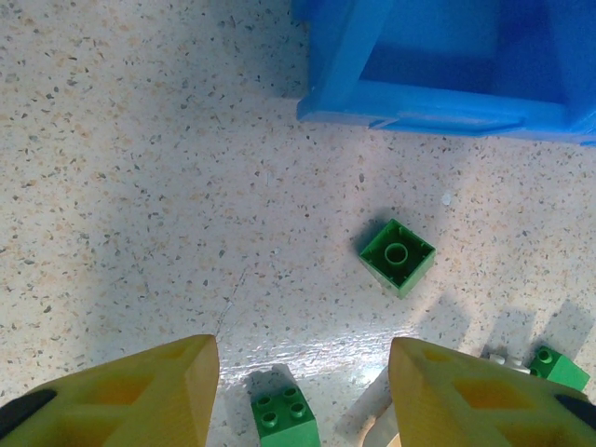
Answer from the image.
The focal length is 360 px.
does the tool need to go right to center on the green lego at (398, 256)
Yes
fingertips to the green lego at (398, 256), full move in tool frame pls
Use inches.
2.2 inches right / 1.7 inches down / 4.6 inches forward
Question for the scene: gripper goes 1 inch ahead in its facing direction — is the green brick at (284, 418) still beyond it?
Yes
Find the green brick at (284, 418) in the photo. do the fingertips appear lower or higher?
Higher
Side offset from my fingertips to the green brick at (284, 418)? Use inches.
0.4 inches left
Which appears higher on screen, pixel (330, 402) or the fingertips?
The fingertips
